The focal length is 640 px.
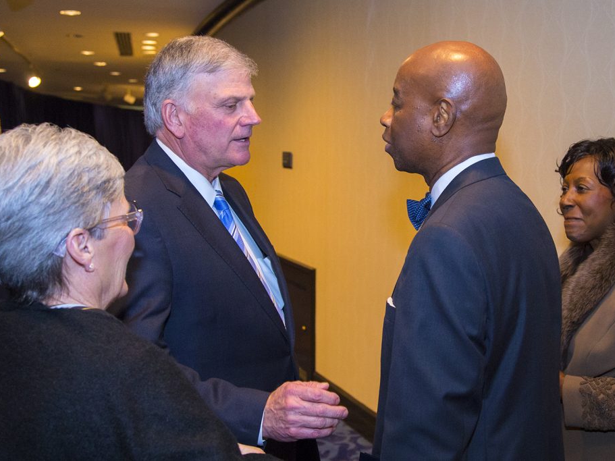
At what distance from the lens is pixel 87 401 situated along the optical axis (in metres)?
0.99

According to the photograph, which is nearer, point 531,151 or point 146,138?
point 531,151

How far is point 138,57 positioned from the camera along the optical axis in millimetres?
10764

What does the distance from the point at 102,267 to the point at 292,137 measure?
12.7ft

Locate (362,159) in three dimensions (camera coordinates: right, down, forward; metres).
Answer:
(0.34, -0.44, 3.94)

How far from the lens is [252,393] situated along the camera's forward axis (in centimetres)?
160

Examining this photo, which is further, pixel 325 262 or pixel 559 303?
pixel 325 262

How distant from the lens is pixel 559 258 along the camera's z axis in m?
2.42

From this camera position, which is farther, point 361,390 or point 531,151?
point 361,390

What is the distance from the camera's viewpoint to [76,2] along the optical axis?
6586 mm

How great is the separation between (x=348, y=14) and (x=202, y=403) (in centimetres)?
344

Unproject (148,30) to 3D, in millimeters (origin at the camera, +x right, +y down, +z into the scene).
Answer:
(-2042, -2573, 8247)

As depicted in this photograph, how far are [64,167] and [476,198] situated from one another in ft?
2.79

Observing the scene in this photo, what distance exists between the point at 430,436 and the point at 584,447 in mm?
1031

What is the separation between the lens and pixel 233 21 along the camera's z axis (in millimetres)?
6599

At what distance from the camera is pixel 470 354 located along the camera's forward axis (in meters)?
1.34

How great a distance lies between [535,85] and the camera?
266 cm

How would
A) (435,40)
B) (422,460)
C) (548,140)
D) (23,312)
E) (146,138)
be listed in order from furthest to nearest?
(146,138)
(435,40)
(548,140)
(422,460)
(23,312)

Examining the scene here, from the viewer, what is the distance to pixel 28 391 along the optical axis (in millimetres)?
996

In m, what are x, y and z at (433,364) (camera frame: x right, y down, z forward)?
(0.26, 0.28, 1.34)

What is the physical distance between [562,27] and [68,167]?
212 cm

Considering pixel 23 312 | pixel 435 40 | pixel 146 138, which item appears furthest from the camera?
pixel 146 138

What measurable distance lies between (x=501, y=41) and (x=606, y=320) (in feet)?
4.57
